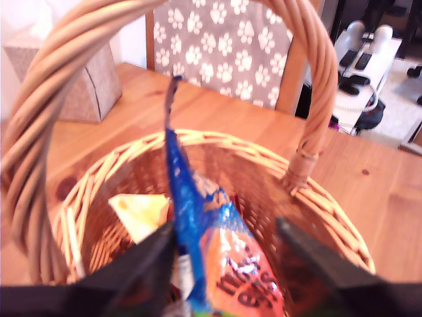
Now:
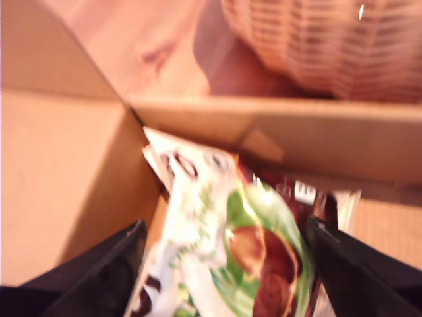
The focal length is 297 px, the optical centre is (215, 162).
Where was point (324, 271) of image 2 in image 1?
on the gripper
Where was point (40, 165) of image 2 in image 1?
out of view
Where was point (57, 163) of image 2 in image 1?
out of view
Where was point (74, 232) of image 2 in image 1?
out of view
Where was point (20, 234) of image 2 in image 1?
out of view
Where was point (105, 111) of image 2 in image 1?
out of view
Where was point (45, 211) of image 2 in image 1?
out of view
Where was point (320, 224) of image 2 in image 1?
on the gripper
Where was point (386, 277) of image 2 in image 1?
on the gripper
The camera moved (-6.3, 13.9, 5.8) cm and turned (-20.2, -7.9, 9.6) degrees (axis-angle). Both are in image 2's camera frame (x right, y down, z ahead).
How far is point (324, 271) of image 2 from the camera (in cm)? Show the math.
In image 1: it moves with the camera, so can't triangulate
Estimated depth ≈ 11.5 cm
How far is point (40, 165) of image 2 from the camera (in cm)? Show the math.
In image 1: out of view, so can't triangulate
Estimated depth ≈ 14.0 cm
